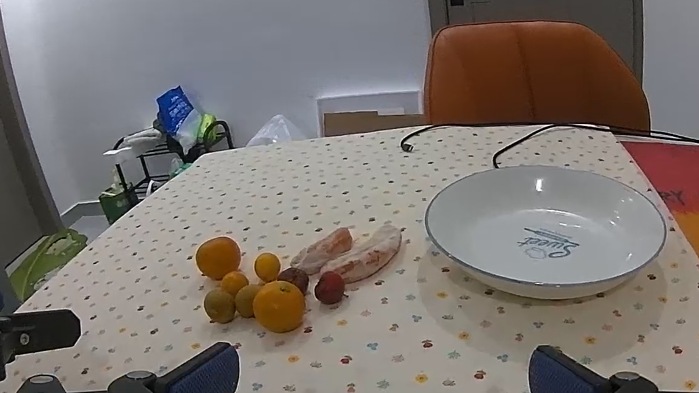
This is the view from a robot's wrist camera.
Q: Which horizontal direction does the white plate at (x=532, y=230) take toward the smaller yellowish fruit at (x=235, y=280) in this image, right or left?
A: left
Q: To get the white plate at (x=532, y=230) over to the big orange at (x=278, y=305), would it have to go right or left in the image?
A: left
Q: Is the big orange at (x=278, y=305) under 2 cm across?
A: nope
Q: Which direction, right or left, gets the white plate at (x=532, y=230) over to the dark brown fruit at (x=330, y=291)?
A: left
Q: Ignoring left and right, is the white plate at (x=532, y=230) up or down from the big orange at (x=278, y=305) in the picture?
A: up
